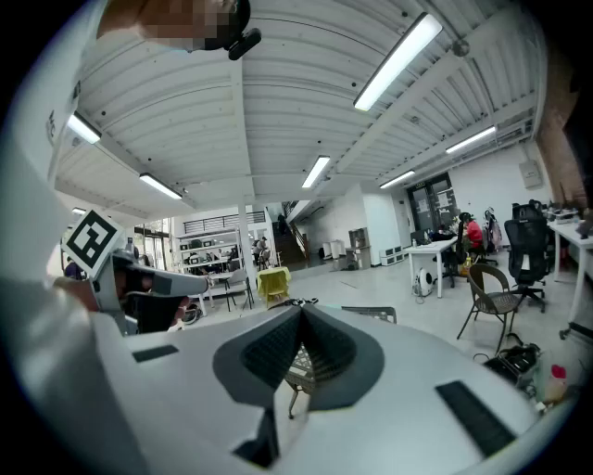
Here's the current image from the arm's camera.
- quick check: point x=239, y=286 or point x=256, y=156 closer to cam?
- point x=256, y=156
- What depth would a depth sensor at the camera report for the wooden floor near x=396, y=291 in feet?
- I don't see the wooden floor anywhere in the frame.
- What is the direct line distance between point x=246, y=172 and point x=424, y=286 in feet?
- 12.3ft
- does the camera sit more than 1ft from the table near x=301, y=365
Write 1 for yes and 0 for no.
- 1
